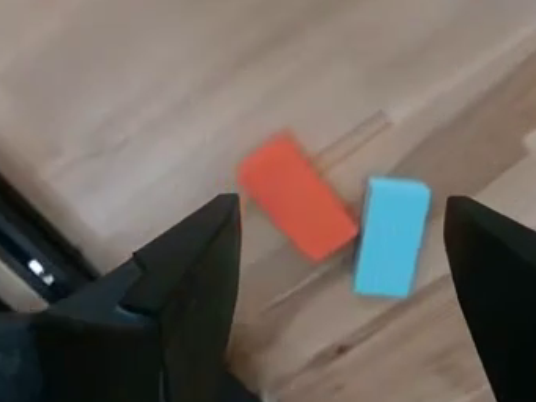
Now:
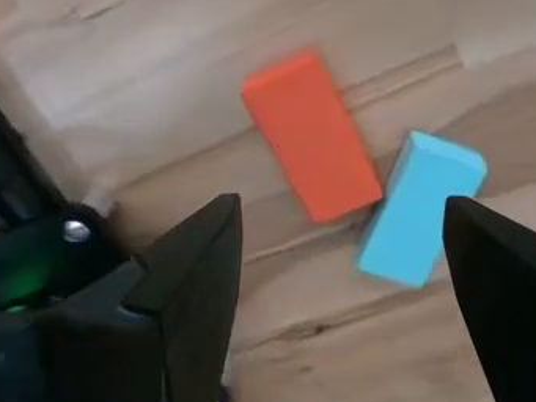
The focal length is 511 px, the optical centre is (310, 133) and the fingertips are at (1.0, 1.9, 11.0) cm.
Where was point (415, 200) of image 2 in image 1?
[384, 229]
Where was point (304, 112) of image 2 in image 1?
[286, 181]
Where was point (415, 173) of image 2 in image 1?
[378, 208]
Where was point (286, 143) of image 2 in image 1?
[278, 207]
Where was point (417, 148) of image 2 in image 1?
[375, 189]
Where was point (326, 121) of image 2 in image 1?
[305, 183]
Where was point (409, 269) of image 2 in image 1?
[395, 284]
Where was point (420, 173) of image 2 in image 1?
[382, 208]
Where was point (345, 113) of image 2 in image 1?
[317, 175]
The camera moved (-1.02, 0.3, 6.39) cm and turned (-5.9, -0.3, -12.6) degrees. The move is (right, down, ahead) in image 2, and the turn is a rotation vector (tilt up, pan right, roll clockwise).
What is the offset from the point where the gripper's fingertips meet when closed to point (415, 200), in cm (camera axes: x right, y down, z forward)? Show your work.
Match in image 1: (384, 229)
Lens distortion: small
Corrected for the turn = (384, 229) rotated by (5.9, 0.3, 12.6) degrees = (369, 190)
Shift in x = 369 - 415 = -46 px
Pixels from centre = 369 - 310 = 59 px
Depth = (focal length · move right - pixels from centre · move ahead) / shift = (511 · (-1.02) - 59 · 6.39) / (-46) = (-521.22 - 377.01) / (-46) = -898.23 / (-46) = 19.5 cm
Right of the camera = (x - centre x) · depth / focal length = (415 - 310) · 19.5 / 511 = 4.0 cm
Down from the camera = (y - centre y) · depth / focal length = (200 - 133) · 19.5 / 511 = 2.6 cm
Offset = (right, down, depth) - fingertips = (4.0, 2.6, 19.5) - (1.0, 1.9, 11.0) = (3.0, 0.7, 8.5) cm
Between the fingers? no
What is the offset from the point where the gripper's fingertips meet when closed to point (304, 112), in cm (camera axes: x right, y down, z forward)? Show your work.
Match in image 1: (286, 181)
Lens distortion: small
Corrected for the turn = (286, 181) rotated by (5.9, 0.3, 12.6) degrees = (285, 123)
Shift in x = 285 - 304 = -19 px
Pixels from centre = 285 - 310 = -25 px
Depth = (focal length · move right - pixels from centre · move ahead) / shift = (511 · (-1.02) - (-25) · 6.39) / (-19) = (-521.22 - (-159.75)) / (-19) = -361.47 / (-19) = 19.0 cm
Right of the camera = (x - centre x) · depth / focal length = (304 - 310) · 19.0 / 511 = -0.2 cm
Down from the camera = (y - centre y) · depth / focal length = (112 - 133) · 19.0 / 511 = -0.8 cm
Offset = (right, down, depth) - fingertips = (-0.2, -0.8, 19.0) - (1.0, 1.9, 11.0) = (-1.2, -2.7, 8.0) cm
Between the fingers? no
